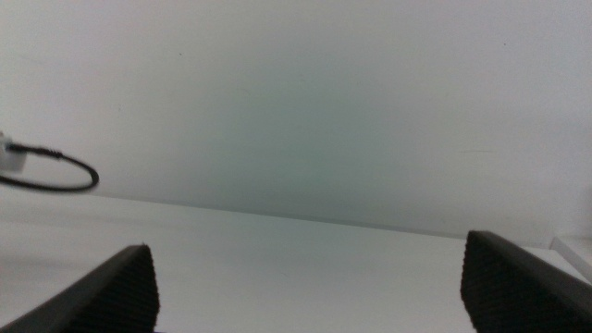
How far is pixel (67, 211) from me, looking through this camera (inches)?
Answer: ~21.7 in
Along the viewing direction, how far away is pixel (430, 153) (inches)?
Answer: ~24.7 in
Pick the nearer of pixel (587, 154) and pixel (206, 237).
Answer: pixel (206, 237)
need distance pixel (206, 237) to pixel (433, 151)
(in inches)
Answer: ~13.9 in
depth of pixel (433, 151)
(in inches)
Answer: ~24.6 in
How far from pixel (435, 150) is pixel (587, 154) (inches)?
Answer: ~9.0 in
What distance separates pixel (414, 26) from the camera (inches)?
Answer: ~22.1 in
